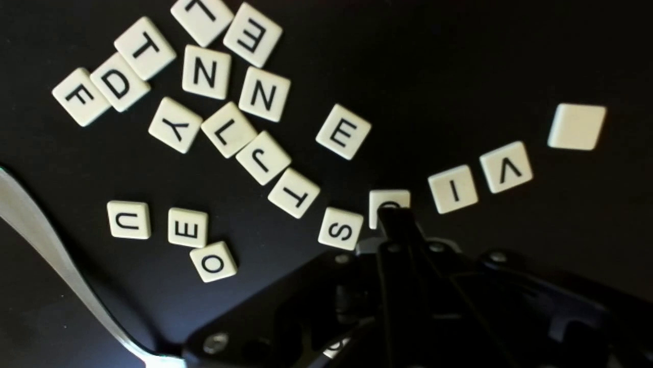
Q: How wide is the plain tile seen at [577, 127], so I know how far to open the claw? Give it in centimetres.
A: 2.1 cm
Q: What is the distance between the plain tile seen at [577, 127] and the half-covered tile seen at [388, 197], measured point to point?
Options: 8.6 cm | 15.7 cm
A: 8.6 cm
